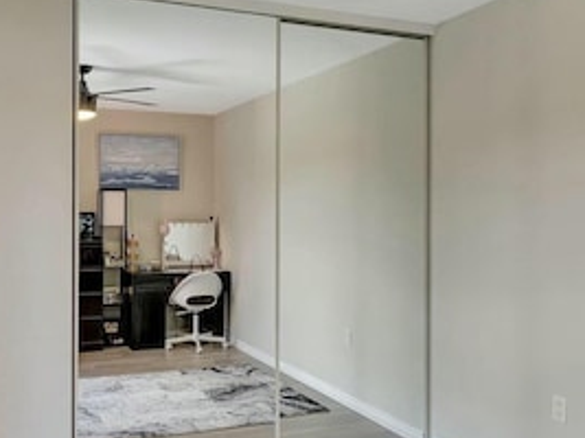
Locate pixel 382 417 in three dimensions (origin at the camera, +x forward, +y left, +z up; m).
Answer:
(4.16, -0.54, -1.20)

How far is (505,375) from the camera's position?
3.49m

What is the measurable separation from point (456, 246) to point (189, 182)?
1587 mm

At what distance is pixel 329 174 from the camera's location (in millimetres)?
4174

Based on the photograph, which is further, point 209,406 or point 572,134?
point 209,406

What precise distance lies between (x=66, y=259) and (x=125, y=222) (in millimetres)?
628

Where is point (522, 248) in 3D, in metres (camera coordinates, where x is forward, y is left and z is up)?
(3.37, -1.12, -0.14)

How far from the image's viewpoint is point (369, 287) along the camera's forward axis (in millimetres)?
4182

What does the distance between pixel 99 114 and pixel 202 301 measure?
4.32 ft

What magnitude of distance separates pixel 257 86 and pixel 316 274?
1.22m

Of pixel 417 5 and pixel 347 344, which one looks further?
pixel 347 344

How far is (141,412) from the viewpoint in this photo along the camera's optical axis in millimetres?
3846

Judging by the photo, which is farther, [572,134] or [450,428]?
[450,428]

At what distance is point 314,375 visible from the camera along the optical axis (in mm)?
4320

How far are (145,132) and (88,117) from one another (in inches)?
20.4

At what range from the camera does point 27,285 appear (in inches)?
117

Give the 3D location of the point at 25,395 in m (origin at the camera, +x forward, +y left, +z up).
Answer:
(2.98, 1.21, -0.79)

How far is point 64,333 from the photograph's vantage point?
3050mm

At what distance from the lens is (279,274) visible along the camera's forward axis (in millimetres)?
4030

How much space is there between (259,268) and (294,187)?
537 mm

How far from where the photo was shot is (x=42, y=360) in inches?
118
